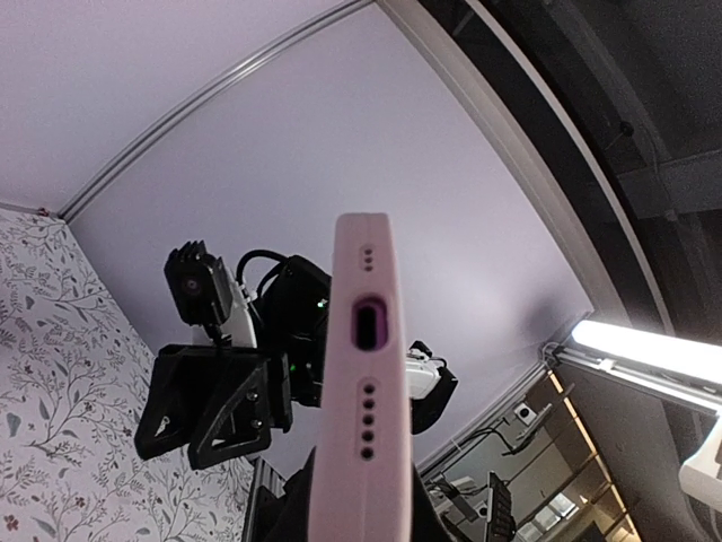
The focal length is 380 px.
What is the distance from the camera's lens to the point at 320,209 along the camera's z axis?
32.87 inches

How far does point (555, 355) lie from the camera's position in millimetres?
856

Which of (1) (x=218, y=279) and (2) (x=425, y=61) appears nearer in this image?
(1) (x=218, y=279)

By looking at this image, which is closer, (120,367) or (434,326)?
(120,367)

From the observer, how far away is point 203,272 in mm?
225

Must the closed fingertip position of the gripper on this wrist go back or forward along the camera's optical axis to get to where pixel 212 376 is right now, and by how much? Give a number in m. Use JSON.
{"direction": "forward", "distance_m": 0.159}

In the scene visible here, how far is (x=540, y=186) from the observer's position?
2478 mm

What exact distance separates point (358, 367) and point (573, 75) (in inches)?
106.27

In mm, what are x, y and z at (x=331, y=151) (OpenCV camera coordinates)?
(-59, -255, 837)

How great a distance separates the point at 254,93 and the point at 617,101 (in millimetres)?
2173

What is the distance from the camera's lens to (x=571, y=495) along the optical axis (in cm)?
387.6

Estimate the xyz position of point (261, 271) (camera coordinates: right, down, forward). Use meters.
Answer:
(-0.208, 0.013, 0.814)

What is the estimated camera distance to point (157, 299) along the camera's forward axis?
77.4cm

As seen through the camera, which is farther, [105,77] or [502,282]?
[502,282]

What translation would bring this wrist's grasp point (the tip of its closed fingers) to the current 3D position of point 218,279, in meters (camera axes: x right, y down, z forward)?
(-0.088, -0.043, 0.139)

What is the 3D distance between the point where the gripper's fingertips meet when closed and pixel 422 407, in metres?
0.47

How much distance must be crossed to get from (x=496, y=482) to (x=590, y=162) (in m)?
1.83

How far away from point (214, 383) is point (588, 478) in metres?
5.54

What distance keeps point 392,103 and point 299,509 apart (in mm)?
904

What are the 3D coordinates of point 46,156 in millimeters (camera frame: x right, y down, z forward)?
(-573, -201, 530)

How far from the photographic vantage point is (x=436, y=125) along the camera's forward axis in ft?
2.85

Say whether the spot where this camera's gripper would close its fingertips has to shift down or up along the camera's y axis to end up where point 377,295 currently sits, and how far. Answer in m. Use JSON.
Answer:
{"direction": "up", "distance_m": 0.047}

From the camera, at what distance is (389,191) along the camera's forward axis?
33.77 inches

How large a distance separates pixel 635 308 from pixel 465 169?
2.54m

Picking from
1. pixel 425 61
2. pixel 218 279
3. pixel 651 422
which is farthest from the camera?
pixel 651 422

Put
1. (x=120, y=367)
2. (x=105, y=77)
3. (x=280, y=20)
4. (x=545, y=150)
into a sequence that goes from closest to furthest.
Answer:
(x=105, y=77), (x=120, y=367), (x=280, y=20), (x=545, y=150)

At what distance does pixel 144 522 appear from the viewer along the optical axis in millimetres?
362
